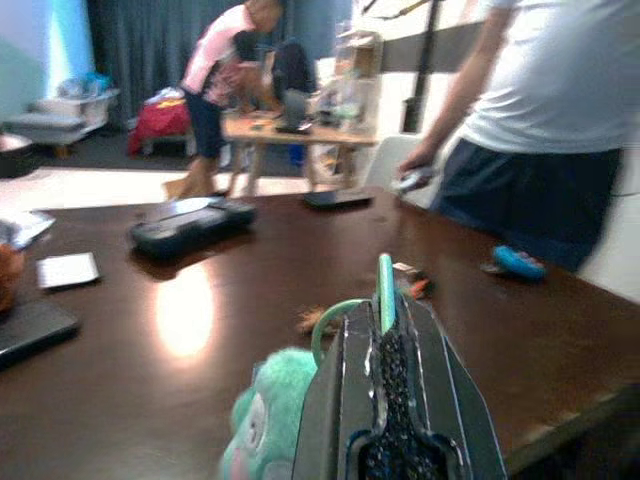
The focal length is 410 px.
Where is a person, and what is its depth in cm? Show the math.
Position in the image: (540, 120)
Opposite edges: (463, 66), (621, 153)
Size in the image = √((621 - 463)² + (153 - 66)²) = 180 px
Physical size ≈ 38.3 cm
Distance from the camera = focal length × physical size / size in the image = 410 × 38.3 / 180 = 87.2 cm
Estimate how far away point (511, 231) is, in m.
0.916
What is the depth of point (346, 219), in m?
0.821
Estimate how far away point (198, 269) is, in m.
0.567
